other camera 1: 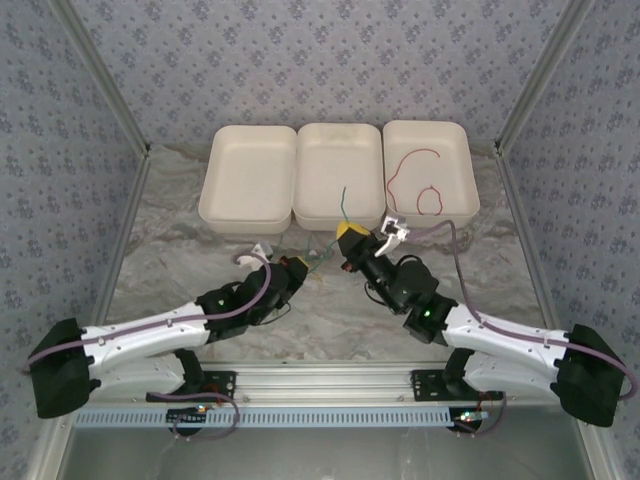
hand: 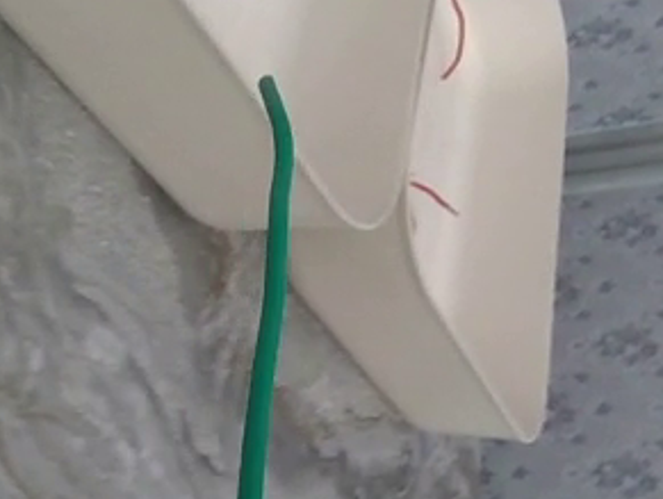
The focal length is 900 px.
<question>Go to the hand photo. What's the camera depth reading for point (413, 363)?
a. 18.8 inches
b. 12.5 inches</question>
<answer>a</answer>
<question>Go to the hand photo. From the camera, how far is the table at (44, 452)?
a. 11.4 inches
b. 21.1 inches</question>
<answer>a</answer>
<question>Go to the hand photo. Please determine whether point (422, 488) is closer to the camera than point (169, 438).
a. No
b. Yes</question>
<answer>a</answer>
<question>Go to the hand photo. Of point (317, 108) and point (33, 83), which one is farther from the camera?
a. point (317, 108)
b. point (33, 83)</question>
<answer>a</answer>
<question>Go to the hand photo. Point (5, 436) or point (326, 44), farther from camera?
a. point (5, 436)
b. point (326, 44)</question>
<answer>b</answer>
